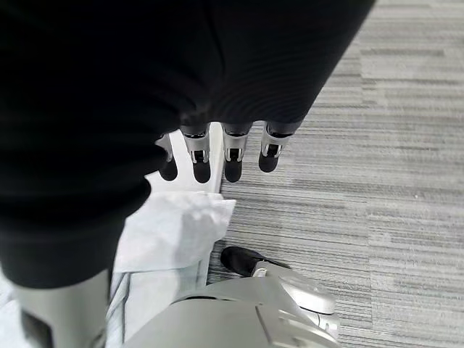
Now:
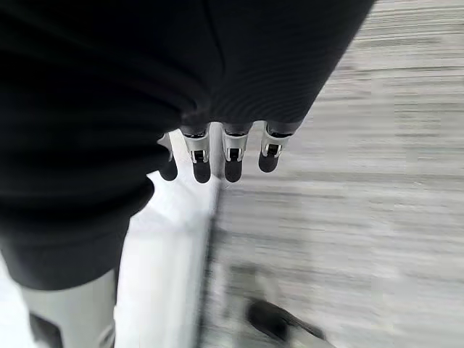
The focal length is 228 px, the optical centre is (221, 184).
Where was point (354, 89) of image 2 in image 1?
[358, 97]
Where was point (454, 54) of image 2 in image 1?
[457, 69]
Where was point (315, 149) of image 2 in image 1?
[317, 157]
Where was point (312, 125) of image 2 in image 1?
[314, 132]
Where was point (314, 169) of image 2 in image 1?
[315, 177]
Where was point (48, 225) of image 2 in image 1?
on the gripper
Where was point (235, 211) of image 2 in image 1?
[235, 217]
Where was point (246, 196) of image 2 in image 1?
[245, 203]
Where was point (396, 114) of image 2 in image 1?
[398, 126]
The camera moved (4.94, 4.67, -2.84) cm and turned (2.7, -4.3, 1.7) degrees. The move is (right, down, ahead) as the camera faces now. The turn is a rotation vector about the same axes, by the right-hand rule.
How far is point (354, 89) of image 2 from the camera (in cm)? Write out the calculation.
In image 1: (358, 97)
Lens distortion: small
Without the rotation = (358, 97) rotated by (-2.7, 4.3, -1.7) degrees = (377, 101)
Disparity in x = 377 - 354 = 23 px
Pixels from centre = 377 - 221 = 156 px
Depth = (focal length * move right - pixels from centre * move ahead) / disparity = (228 * 4.94 - 156 * (-2.84)) / 23 = (1126.32 - (-443.04)) / 23 = 1569.36 / 23 = 68.2 cm
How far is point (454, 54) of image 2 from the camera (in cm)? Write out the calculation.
In image 1: (457, 69)
Lens distortion: too large to triangulate
Depth ~ 63.9 cm
